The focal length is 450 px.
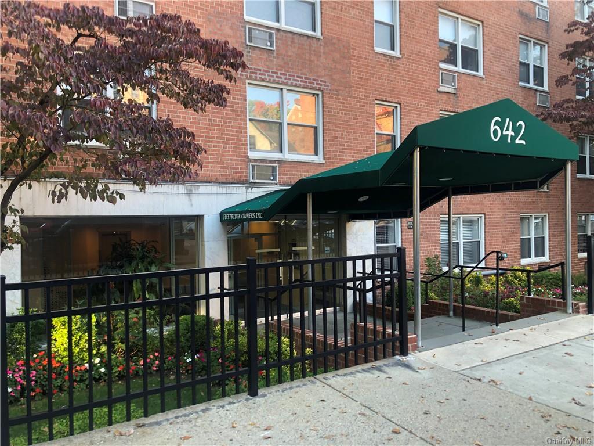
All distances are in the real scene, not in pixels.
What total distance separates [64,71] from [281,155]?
213 inches

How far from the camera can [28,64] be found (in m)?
5.29

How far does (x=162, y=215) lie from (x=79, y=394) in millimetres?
3350

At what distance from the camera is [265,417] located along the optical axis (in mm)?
3912

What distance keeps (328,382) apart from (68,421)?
269 centimetres

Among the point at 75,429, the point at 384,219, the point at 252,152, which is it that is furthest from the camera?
the point at 384,219

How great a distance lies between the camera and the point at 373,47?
10594mm

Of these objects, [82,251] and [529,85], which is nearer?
[82,251]

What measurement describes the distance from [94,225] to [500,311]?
24.6 feet

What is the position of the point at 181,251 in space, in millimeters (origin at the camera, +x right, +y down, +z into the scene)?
(-2195, 534, 8516)

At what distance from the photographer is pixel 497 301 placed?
290 inches

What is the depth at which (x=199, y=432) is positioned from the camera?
3.64 metres

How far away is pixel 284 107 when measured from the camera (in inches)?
372

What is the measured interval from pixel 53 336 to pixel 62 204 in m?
2.19

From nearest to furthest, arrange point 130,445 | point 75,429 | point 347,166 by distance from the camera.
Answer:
point 130,445 → point 75,429 → point 347,166

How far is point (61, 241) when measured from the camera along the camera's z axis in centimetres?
731

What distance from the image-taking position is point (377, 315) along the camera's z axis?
30.7 feet

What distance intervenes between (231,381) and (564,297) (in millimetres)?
6233

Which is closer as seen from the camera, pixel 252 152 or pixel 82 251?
pixel 82 251

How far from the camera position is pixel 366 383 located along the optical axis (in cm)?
469

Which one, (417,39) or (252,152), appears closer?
(252,152)

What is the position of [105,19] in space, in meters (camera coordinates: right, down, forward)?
(-2.08, -2.20, 4.86)

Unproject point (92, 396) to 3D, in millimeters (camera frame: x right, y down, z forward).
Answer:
(-1673, 1417, 3674)
